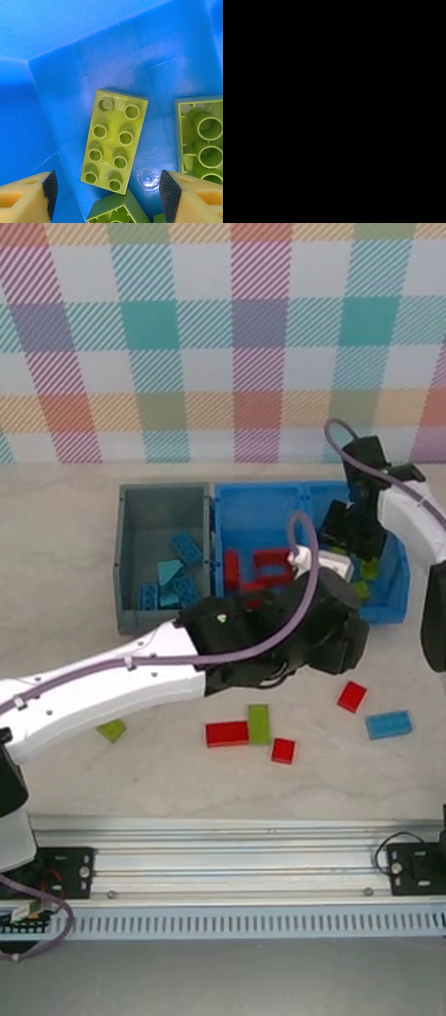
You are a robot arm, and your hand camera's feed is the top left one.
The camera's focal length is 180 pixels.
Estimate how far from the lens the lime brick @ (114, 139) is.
11.1cm

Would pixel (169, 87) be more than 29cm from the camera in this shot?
Nope

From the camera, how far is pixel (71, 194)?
14.2cm

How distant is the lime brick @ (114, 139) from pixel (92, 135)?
1.4cm

